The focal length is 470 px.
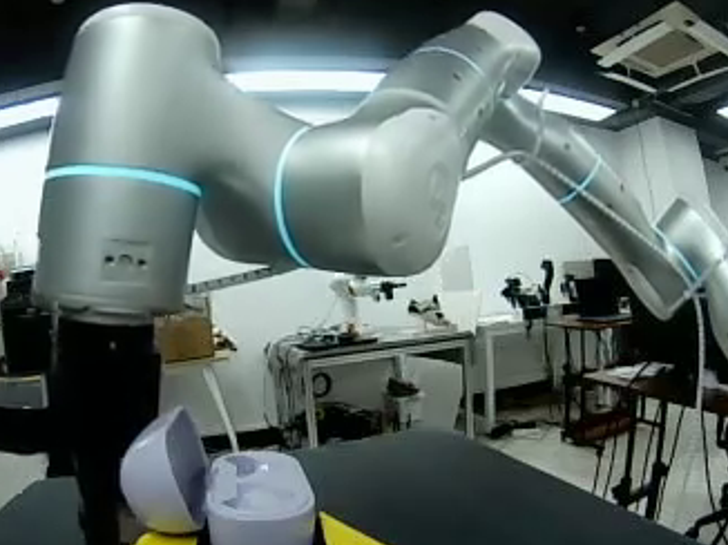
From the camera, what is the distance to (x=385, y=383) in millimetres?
3301

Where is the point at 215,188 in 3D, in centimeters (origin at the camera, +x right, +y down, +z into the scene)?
(-8.3, -5.0, 26.0)

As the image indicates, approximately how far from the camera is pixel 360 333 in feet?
8.572

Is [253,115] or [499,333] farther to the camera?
[499,333]

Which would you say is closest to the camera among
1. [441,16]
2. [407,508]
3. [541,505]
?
[541,505]

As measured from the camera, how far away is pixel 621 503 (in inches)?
39.05

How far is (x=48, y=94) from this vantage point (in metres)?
2.332

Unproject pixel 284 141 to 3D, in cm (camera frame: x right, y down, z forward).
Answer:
(-4.3, -7.6, 26.2)

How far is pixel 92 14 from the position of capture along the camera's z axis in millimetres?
2521

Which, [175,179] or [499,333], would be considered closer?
[175,179]

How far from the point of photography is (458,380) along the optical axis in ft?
9.310

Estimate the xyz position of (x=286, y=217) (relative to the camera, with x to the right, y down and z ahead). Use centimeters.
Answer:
(-4.2, -3.1, 25.9)

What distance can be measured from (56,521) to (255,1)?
341.1 centimetres

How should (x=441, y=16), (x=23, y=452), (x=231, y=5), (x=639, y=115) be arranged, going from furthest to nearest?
(x=639, y=115) > (x=441, y=16) > (x=231, y=5) > (x=23, y=452)

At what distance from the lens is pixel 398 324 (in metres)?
3.000

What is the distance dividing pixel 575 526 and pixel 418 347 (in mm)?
2023

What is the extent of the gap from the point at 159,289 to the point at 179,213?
0.142 ft

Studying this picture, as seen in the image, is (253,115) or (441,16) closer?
(253,115)

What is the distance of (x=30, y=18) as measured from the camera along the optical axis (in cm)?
228.3

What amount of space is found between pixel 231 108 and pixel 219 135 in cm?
1.9

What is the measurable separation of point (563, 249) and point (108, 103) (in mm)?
4163

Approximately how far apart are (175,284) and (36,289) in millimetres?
81

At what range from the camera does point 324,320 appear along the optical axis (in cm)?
319.4
